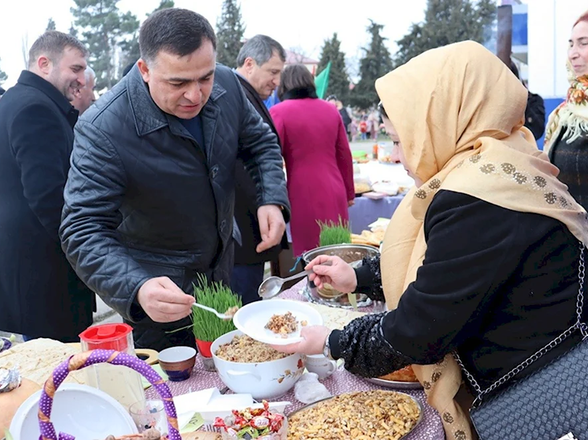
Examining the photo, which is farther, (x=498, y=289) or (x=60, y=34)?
(x=60, y=34)

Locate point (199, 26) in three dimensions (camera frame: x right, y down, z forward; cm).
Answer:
(-34, -70, 196)

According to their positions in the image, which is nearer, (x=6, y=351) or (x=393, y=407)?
(x=393, y=407)

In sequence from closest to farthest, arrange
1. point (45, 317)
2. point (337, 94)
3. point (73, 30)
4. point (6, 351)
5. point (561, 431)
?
point (561, 431) < point (6, 351) < point (45, 317) < point (73, 30) < point (337, 94)

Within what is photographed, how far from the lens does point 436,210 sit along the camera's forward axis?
4.32 feet

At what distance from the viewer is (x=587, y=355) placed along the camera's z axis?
4.19 feet

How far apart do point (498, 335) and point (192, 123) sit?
151 cm

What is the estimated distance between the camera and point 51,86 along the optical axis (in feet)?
10.2

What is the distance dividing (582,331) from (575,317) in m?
0.04

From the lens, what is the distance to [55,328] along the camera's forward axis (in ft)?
10.4

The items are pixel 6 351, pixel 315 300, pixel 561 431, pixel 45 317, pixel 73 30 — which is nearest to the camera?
pixel 561 431

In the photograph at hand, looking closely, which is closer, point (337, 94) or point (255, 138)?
point (255, 138)

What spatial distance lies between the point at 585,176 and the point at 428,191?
173 cm

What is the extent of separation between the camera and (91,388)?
1203 millimetres

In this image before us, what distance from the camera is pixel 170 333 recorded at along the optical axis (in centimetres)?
215

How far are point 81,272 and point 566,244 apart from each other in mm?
1531

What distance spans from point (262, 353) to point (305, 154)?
304 centimetres

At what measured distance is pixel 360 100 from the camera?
2997 centimetres

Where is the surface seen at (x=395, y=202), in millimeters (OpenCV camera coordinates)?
(917, -156, 4833)

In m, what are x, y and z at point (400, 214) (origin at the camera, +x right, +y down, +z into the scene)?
(0.31, -0.02, 1.58)

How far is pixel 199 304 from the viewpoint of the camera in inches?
69.2

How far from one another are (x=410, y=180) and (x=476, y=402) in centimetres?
407

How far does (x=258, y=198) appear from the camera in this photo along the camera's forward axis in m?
2.55
